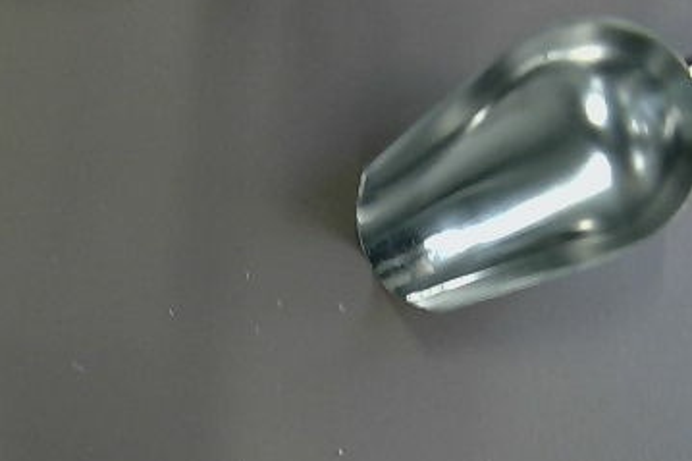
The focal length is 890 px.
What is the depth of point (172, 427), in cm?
39.1
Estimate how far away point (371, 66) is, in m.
0.41
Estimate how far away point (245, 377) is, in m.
0.39
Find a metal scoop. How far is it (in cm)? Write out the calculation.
Position in the image: (565, 153)
Edge pixels: (587, 22), (683, 203)
Size in the image = sqrt((683 - 587)^2 + (203 - 22)^2) = 205 px
Real size: about 8.5 cm
Distance from the camera = focal length * real size / size in the image = 890 * 8.5 / 205 = 36.9 cm
